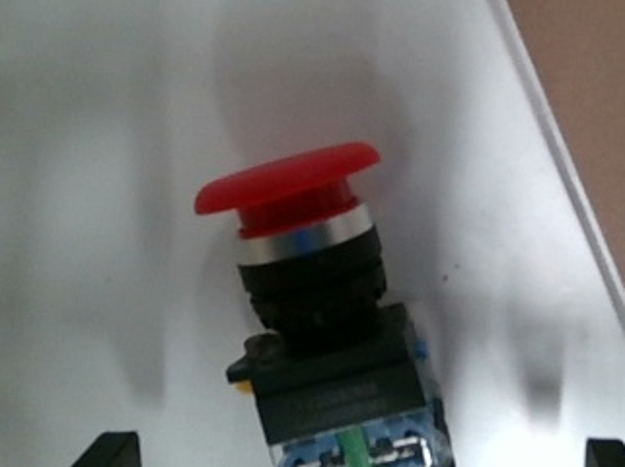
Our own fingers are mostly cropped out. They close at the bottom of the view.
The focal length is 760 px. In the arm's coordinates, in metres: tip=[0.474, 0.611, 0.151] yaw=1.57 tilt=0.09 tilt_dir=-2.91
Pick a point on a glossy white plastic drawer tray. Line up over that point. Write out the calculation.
Glossy white plastic drawer tray: at (24, 65)
Going straight down, the gripper lands at: (369, 456)
Error right in the image ≈ -0.086 m
Error up in the image ≈ 0.089 m
Image right, in the arm's axes = (cos(yaw), sin(yaw)) = (cos(1.57), sin(1.57)) = (0.001, 1.000)
Image up, in the arm's axes = (-sin(yaw), cos(yaw)) = (-1.000, 0.001)
Move = error right × image right + error up × image up = -0.086 × (0.001, 1.000) + 0.089 × (-1.000, 0.001) = (-0.089, -0.086) m
New position = tip + move = (0.474, 0.611) + (-0.089, -0.086) = (0.385, 0.525) m
Length of the move = √((-0.089)² + (-0.086)²) = 0.124 m
Lined up before the move (within 0.02 m)? 0.124 ≥ 0.02, so no
